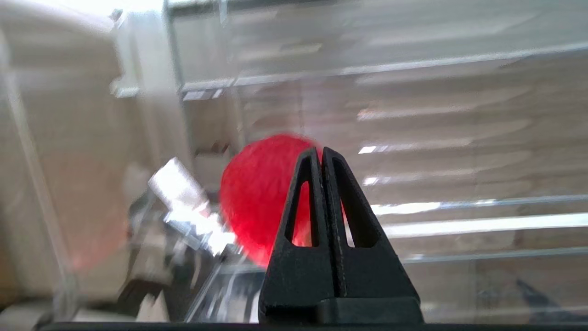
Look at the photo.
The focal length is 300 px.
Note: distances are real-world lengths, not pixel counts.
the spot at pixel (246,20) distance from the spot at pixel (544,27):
24.3 cm
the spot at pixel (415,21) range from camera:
24.3 cm
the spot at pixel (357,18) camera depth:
24.5 cm
